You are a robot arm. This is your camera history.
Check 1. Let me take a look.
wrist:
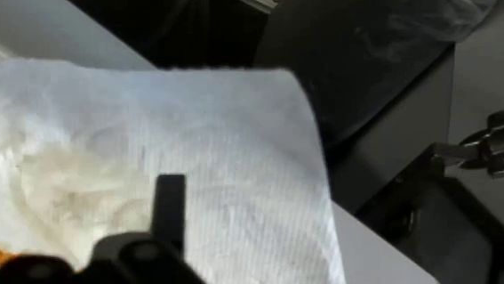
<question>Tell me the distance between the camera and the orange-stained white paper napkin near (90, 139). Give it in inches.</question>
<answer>7.5</answer>
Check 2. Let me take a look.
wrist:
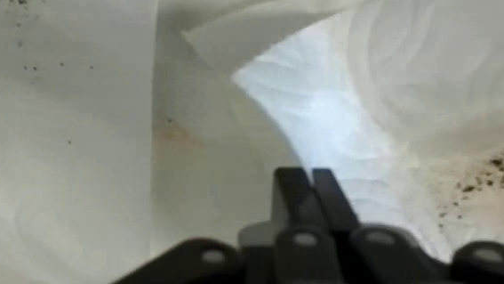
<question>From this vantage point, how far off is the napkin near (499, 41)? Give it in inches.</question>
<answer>7.4</answer>
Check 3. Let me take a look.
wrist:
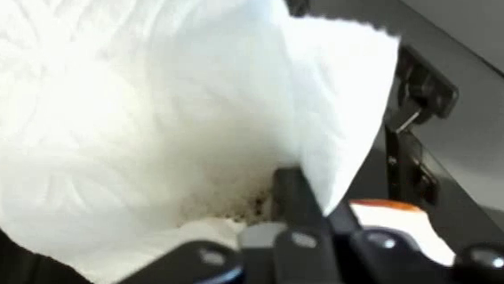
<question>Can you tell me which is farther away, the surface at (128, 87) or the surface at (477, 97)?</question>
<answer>surface at (477, 97)</answer>
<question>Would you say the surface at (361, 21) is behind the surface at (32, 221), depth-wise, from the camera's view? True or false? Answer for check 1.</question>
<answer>True</answer>
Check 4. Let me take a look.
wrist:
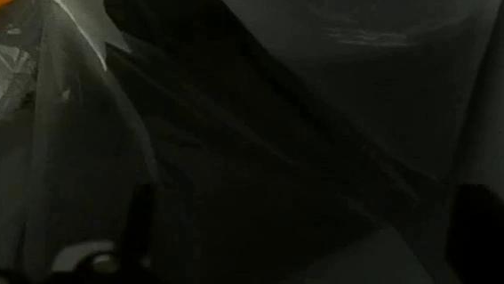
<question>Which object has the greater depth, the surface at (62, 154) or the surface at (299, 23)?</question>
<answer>surface at (62, 154)</answer>
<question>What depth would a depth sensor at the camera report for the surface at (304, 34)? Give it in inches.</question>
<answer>13.3</answer>
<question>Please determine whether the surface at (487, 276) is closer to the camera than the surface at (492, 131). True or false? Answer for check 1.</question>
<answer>True</answer>
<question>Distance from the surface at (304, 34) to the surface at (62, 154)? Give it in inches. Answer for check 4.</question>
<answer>8.6</answer>
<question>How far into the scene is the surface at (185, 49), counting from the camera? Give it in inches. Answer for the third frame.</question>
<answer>6.5</answer>
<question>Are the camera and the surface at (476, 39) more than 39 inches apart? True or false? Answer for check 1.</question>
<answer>False</answer>
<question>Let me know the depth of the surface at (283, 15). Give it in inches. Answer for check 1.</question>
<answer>22.6</answer>
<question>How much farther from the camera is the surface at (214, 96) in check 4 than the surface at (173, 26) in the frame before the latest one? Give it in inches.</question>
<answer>12.6</answer>
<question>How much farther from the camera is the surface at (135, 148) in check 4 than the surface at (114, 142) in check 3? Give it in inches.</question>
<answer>11.8</answer>
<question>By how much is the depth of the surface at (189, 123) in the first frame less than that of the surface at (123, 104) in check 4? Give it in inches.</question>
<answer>11.5</answer>
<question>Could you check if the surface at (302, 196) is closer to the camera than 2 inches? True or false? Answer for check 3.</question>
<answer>False</answer>
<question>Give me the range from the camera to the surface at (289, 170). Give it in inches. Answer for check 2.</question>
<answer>6.7</answer>
